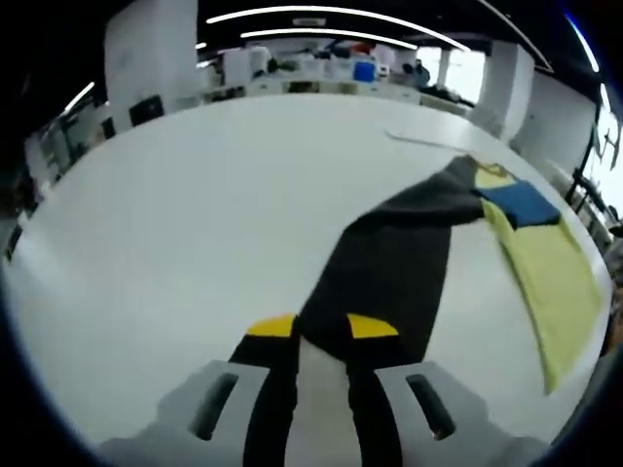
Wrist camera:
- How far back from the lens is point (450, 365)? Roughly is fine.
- 9 cm
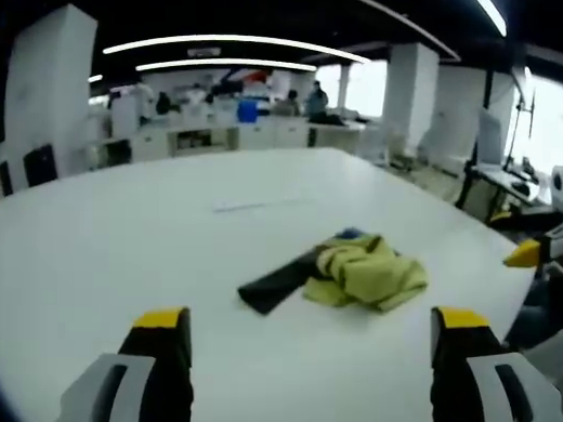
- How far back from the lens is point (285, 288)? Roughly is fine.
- 33 cm
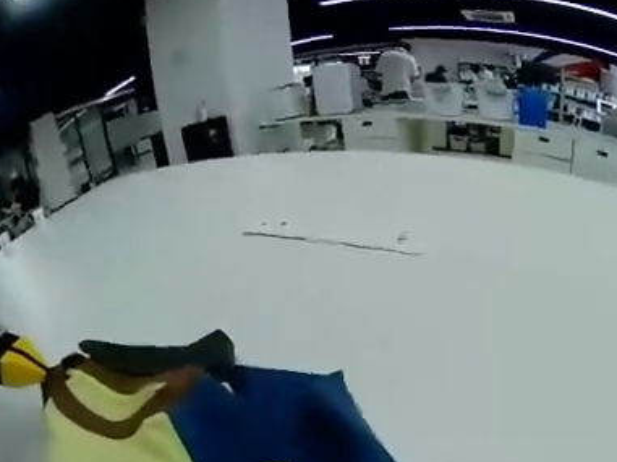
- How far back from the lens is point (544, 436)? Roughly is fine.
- 16 cm
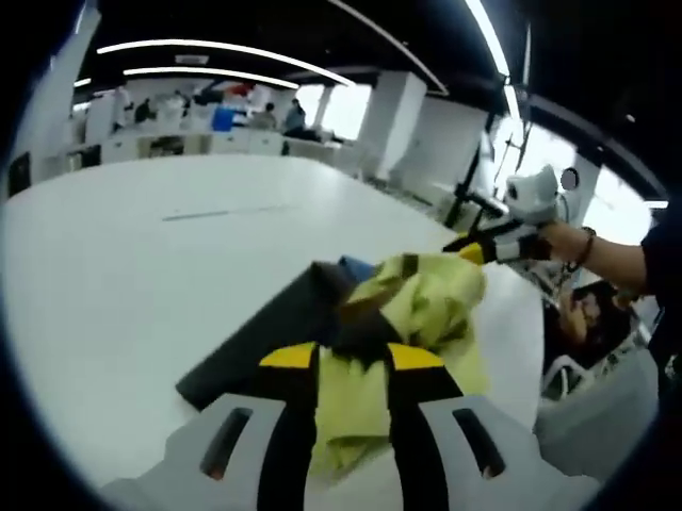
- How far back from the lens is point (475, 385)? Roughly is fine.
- 18 cm
